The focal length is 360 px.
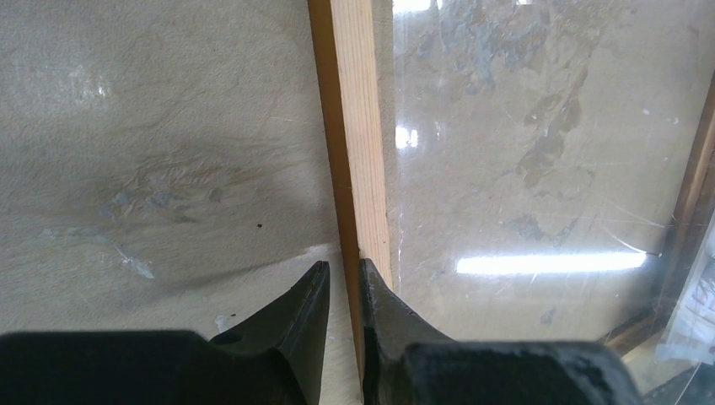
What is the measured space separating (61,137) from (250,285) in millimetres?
82

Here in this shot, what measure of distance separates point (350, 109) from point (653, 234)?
31.9 centimetres

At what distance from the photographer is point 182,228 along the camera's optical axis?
0.434ft

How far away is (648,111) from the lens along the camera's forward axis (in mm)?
247

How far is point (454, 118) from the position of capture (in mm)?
172

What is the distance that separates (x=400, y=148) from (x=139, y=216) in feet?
0.348

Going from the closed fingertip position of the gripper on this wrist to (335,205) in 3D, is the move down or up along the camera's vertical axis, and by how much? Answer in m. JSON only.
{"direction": "up", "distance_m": 0.025}

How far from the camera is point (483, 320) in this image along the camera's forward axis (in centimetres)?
23.8

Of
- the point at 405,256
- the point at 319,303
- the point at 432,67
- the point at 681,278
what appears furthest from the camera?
the point at 681,278

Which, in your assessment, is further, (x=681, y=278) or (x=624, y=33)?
(x=681, y=278)

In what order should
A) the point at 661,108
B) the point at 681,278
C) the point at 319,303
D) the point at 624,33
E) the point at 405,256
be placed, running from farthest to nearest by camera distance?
the point at 681,278, the point at 661,108, the point at 624,33, the point at 405,256, the point at 319,303

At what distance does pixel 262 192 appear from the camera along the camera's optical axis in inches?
5.57

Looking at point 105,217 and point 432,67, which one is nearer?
point 105,217

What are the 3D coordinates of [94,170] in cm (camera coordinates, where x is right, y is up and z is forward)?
(-8.6, 1.1, 11.4)

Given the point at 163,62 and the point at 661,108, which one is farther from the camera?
the point at 661,108

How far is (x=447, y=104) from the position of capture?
168 millimetres

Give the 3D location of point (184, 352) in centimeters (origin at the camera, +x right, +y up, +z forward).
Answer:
(-1.6, -1.3, 3.2)

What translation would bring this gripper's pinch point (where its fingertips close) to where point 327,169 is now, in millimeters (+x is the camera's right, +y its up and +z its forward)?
(-7, 40, 3)

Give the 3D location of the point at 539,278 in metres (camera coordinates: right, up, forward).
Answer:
(0.123, -0.050, 0.252)

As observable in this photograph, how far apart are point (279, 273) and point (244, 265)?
16 millimetres

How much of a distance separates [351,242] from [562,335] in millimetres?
238

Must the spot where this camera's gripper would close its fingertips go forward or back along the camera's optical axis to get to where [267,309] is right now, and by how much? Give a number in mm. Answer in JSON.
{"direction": "back", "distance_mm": 56}

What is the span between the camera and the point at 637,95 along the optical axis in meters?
0.235

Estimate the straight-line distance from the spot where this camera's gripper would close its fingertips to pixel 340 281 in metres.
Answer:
0.027

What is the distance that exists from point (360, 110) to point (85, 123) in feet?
0.291

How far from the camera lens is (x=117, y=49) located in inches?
4.21

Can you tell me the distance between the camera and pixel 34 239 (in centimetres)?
11.3
